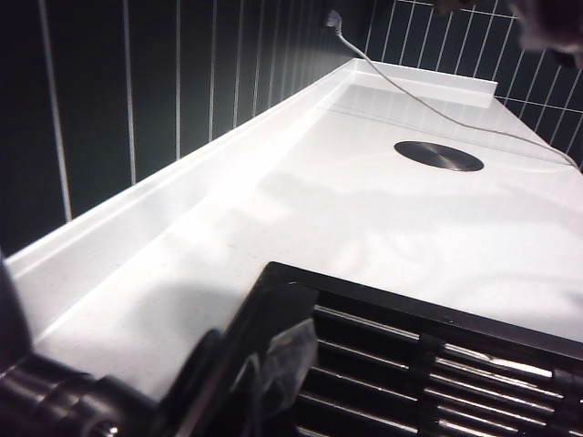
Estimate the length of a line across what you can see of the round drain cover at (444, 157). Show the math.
Physical span ≈ 16.4 cm
Edges: (395, 145), (483, 167)
Apparent span = sqrt((483 - 395)^2 + (167 - 145)^2) = 91 px
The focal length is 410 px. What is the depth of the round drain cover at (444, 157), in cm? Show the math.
Distance from the camera = focal length * physical span / apparent span = 410 * 16.4 / 91 = 73.9 cm
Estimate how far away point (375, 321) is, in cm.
33.9
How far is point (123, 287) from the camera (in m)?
0.317
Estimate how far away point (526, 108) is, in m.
1.672
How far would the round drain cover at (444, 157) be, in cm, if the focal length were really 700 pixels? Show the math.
Distance from the camera = focal length * physical span / apparent span = 700 * 16.4 / 91 = 126.2 cm
